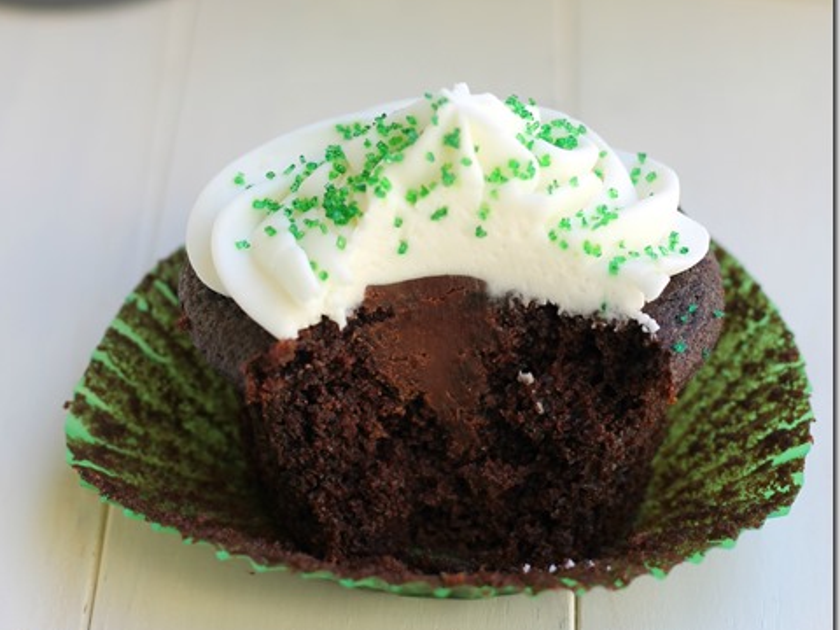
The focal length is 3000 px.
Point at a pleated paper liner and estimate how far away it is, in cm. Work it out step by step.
Position in the image: (219, 506)
Endpoints: (67, 438), (802, 459)
Apparent size = sqrt((802 - 67)^2 + (459 - 438)^2) = 735 px
True size: about 10.3 cm
Distance from the camera = focal length * true size / apparent size = 3000 * 10.3 / 735 = 42.0 cm
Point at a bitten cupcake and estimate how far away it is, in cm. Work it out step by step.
Position in the image: (448, 328)
Endpoints: (181, 280), (695, 370)
Apparent size = sqrt((695 - 181)^2 + (370 - 280)^2) = 522 px
True size: about 7.1 cm
Distance from the camera = focal length * true size / apparent size = 3000 * 7.1 / 522 = 40.8 cm
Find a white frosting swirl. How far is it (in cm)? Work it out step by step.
Position in the image: (443, 212)
Endpoints: (191, 219), (695, 223)
Apparent size = sqrt((695 - 191)^2 + (223 - 219)^2) = 504 px
True size: about 6.8 cm
Distance from the camera = focal length * true size / apparent size = 3000 * 6.8 / 504 = 40.5 cm
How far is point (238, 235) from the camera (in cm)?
40.7
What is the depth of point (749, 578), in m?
0.418
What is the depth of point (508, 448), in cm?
41.2
